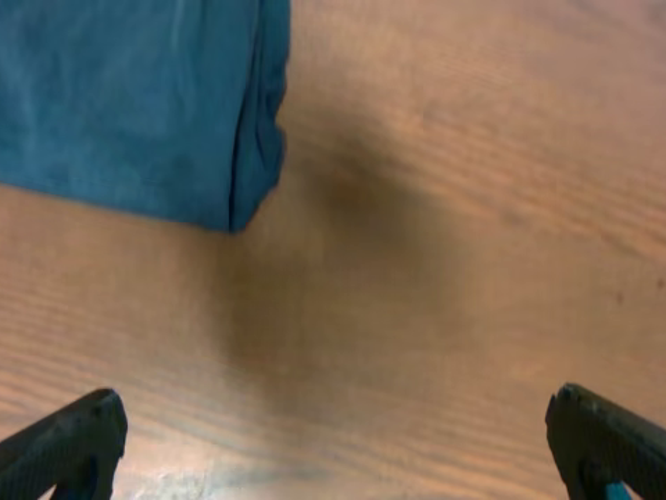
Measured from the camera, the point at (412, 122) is 333 mm away.
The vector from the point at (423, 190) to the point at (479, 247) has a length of 55 mm.
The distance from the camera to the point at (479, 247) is 311 mm.
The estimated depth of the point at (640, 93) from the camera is 377 mm.
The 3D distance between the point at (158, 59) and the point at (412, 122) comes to 176 mm.
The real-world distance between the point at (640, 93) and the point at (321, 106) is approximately 276 mm.
